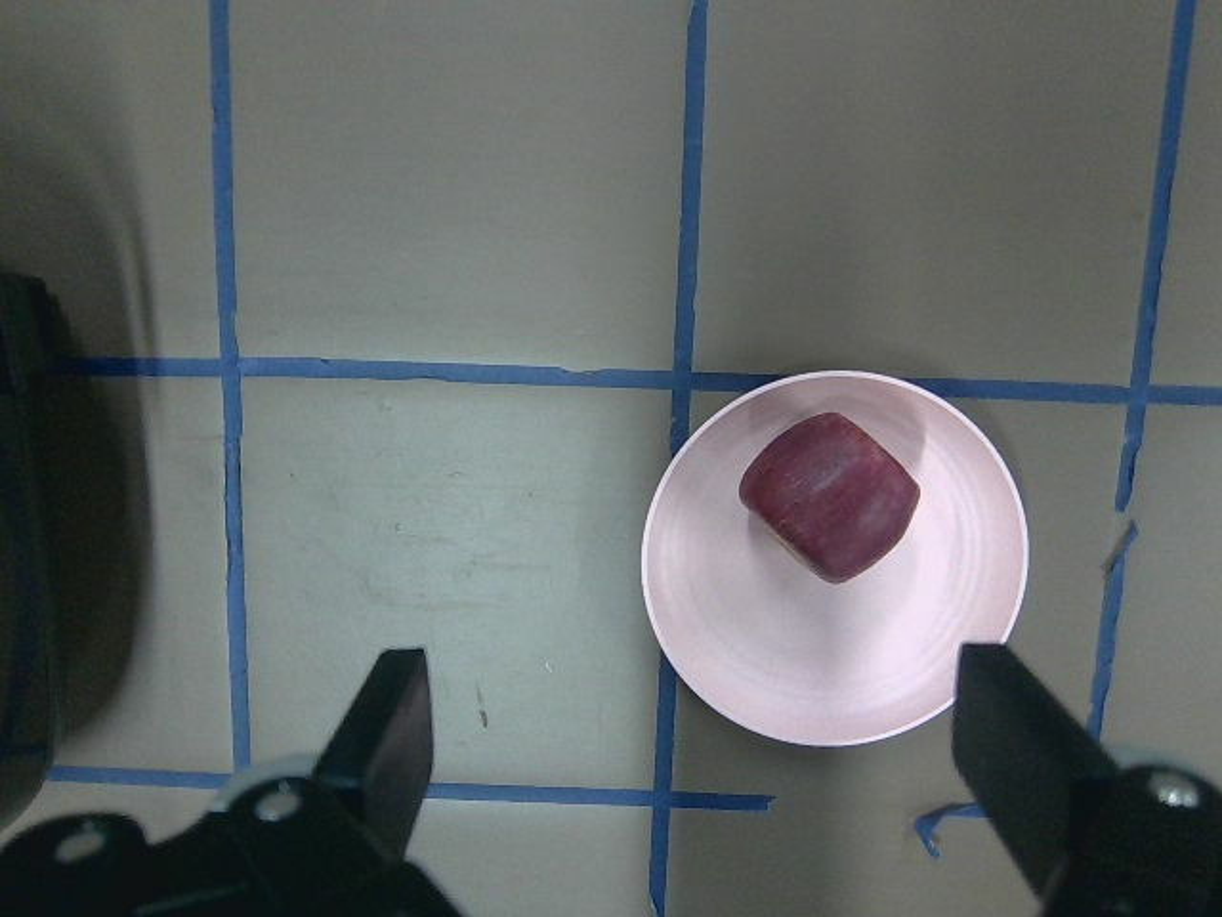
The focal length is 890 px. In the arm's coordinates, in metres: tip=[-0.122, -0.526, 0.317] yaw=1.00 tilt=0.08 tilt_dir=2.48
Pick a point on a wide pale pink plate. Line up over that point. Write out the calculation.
Wide pale pink plate: pixel (755, 660)
Spot straight below the gripper: (658, 449)
Offset right in the image ≈ 0.051 m
Offset up in the image ≈ -0.117 m
Image right, in the arm's axes = (cos(yaw), sin(yaw)) = (cos(1.00), sin(1.00)) = (0.540, 0.841)
Image up, in the arm's axes = (-sin(yaw), cos(yaw)) = (-0.841, 0.540)
Move = offset right · image right + offset up · image up = 0.051 · (0.540, 0.841) + (-0.117) · (-0.841, 0.540) = (0.126, -0.020) m
Goal = tip + move = (-0.122, -0.526) + (0.126, -0.020) = (0.004, -0.546) m
Length of the move = √(0.126² + (-0.020)²) = 0.128 m
Lined up already (within 0.02 m)? 0.128 ≥ 0.02, so no
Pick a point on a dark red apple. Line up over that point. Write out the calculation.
Dark red apple: pixel (829, 495)
Spot straight below the gripper: (658, 449)
Offset right in the image ≈ 0.076 m
Offset up in the image ≈ -0.013 m
Image right, in the arm's axes = (cos(yaw), sin(yaw)) = (cos(1.00), sin(1.00)) = (0.540, 0.841)
Image up, in the arm's axes = (-sin(yaw), cos(yaw)) = (-0.841, 0.540)
Move = offset right · image right + offset up · image up = 0.076 · (0.540, 0.841) + (-0.013) · (-0.841, 0.540) = (0.052, 0.057) m
Goal = tip + move = (-0.122, -0.526) + (0.052, 0.057) = (-0.070, -0.469) m
Length of the move = √(0.052² + 0.057²) = 0.077 m
Lined up already (within 0.02 m)? 0.077 ≥ 0.02, so no
